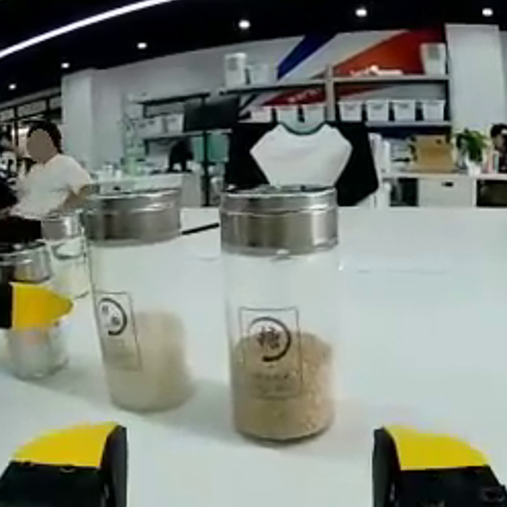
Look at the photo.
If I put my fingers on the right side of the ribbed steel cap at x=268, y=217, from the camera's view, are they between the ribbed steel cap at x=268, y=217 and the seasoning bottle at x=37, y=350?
no
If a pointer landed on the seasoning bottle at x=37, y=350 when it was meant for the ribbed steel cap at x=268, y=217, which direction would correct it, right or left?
right
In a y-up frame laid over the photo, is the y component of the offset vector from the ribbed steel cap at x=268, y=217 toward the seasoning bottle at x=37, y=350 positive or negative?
negative
